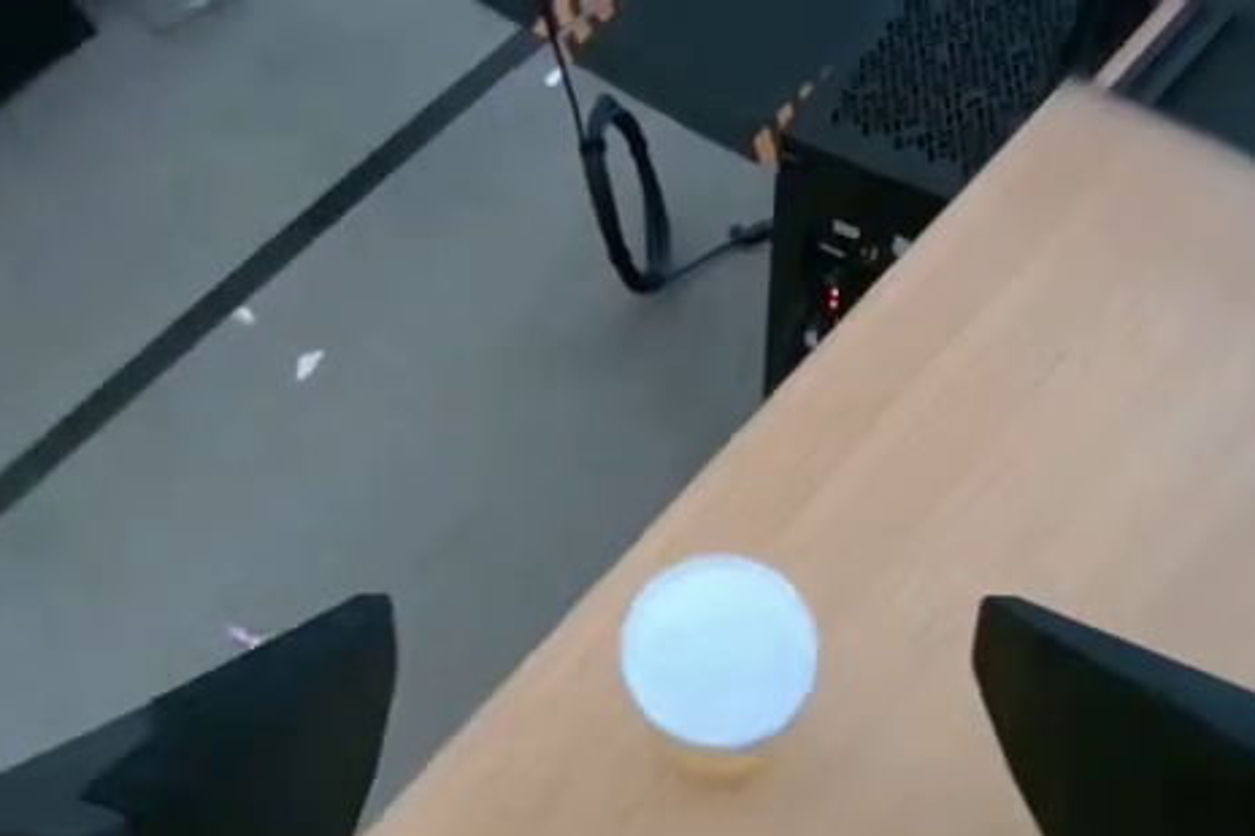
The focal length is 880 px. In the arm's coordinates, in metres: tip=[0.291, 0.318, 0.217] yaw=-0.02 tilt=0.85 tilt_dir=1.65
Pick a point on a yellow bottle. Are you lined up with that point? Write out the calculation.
Yellow bottle: pixel (718, 658)
Where the gripper would land if lowered vertically: (690, 661)
Gap right in the picture: about 0.004 m
Gap up in the picture: about 0.000 m
Picture right, in the arm's axes = (cos(yaw), sin(yaw)) = (cos(-0.02), sin(-0.02)) = (1.000, -0.020)
Picture up, in the arm's axes = (-sin(yaw), cos(yaw)) = (0.020, 1.000)
Move = gap right * picture right + gap up * picture up = 0.004 * (1.000, -0.020) + 0.000 * (0.020, 1.000) = (0.004, 0.000) m
Target = tip + move = (0.291, 0.318) + (0.004, 0.000) = (0.295, 0.318) m
Length of the move = sqrt(0.004^2 + 0.000^2) = 0.004 m
Lined up (within 0.02 m)? 0.004 < 0.02, so yes
